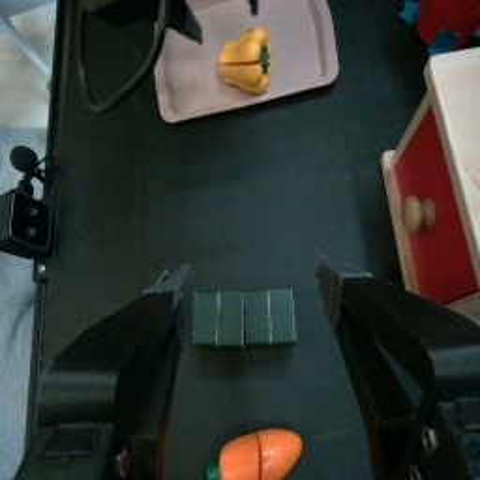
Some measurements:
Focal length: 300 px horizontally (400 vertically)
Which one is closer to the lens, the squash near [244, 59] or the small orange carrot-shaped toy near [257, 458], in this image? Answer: the small orange carrot-shaped toy
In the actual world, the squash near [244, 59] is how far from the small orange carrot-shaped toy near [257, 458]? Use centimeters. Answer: 30.2 cm
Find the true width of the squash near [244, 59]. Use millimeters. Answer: 62 mm
